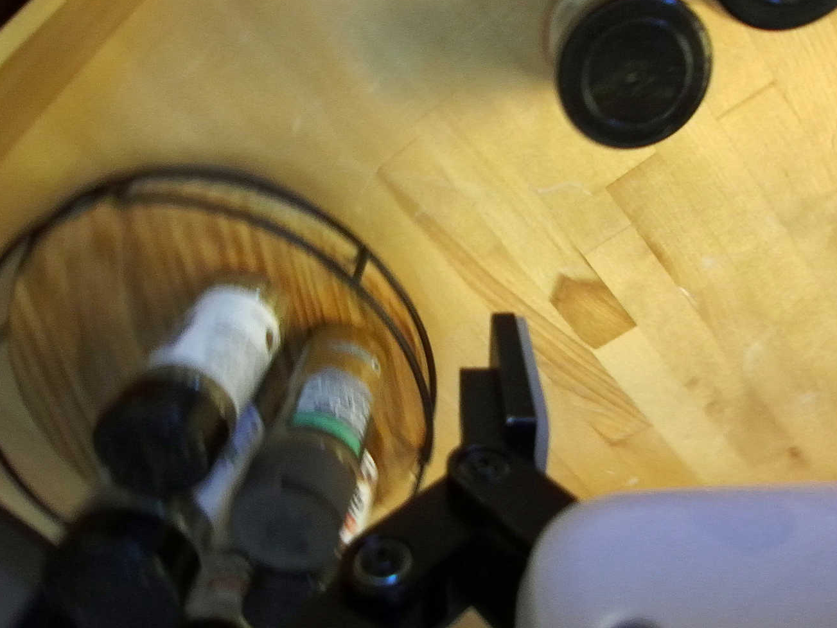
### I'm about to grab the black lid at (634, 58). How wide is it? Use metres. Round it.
My estimate is 0.04 m.

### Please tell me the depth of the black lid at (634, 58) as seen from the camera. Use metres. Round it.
It's roughly 0.19 m from the lens.

